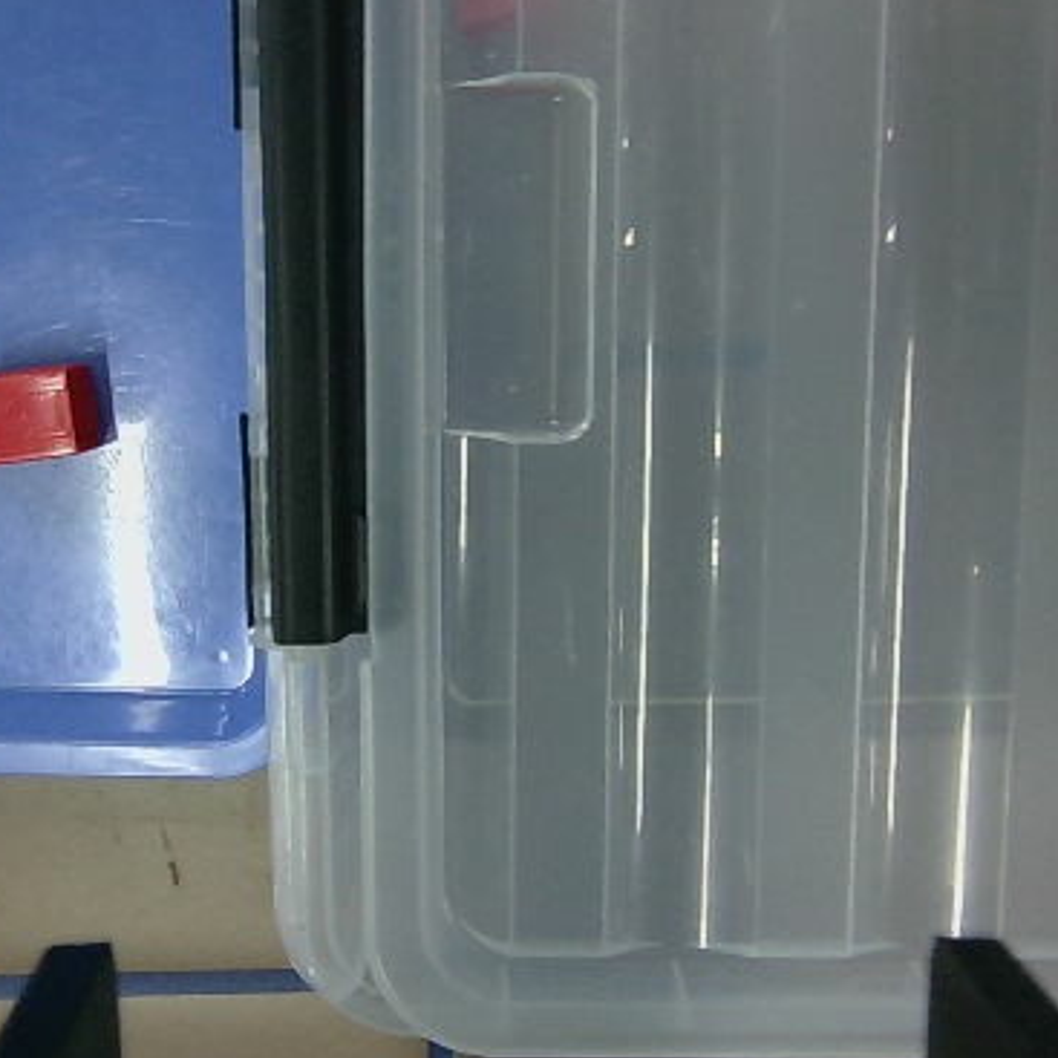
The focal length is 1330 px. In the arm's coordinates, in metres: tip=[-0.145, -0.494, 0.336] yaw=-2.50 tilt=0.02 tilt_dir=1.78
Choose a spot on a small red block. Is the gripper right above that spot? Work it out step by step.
Small red block: pixel (27, 413)
Going straight down, the gripper lands at: (468, 522)
Offset right in the image ≈ -0.153 m
Offset up in the image ≈ 0.043 m
Image right, in the arm's axes = (cos(yaw), sin(yaw)) = (cos(-2.50), sin(-2.50)) = (-0.801, -0.598)
Image up, in the arm's axes = (-sin(yaw), cos(yaw)) = (0.598, -0.801)
Move = offset right * image right + offset up * image up = -0.153 * (-0.801, -0.598) + 0.043 * (0.598, -0.801) = (0.148, 0.057) m
Target = tip + move = (-0.145, -0.494) + (0.148, 0.057) = (0.003, -0.437) m
Length of the move = sqrt(0.148^2 + 0.057^2) = 0.159 m
Lined up (within 0.02 m)? 0.159 >= 0.02, so no
